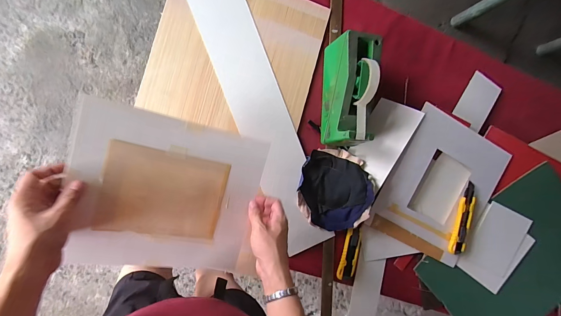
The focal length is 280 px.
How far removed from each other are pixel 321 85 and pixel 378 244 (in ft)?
1.189

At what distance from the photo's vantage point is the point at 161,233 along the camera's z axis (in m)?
0.455

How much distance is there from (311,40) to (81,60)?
106.4cm

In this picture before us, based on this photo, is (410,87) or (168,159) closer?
(168,159)

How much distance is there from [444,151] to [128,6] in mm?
1342

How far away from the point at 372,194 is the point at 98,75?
120.4 centimetres

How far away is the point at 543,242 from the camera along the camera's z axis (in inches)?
28.81

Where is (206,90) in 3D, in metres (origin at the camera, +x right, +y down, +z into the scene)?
(-0.144, -0.130, 0.553)

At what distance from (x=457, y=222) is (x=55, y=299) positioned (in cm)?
148.5

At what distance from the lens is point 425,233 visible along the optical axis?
0.634 m

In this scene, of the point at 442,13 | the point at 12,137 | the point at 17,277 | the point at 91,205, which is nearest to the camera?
the point at 17,277

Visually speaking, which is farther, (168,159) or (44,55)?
(44,55)

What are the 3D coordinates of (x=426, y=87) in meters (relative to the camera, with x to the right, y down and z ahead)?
(0.316, -0.151, 0.638)

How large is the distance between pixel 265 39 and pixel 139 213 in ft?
1.327

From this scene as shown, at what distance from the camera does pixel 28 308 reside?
0.307 metres

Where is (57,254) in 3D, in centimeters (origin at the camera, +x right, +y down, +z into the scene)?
(-27.6, 11.9, 33.7)

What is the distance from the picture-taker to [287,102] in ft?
1.941

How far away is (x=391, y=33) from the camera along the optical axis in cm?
64.9

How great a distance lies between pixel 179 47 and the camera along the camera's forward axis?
0.546m

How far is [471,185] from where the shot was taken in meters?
0.634

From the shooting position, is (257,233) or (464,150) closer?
(257,233)

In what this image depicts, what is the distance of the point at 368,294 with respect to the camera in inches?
24.45

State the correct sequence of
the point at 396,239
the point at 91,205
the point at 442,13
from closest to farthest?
1. the point at 91,205
2. the point at 396,239
3. the point at 442,13
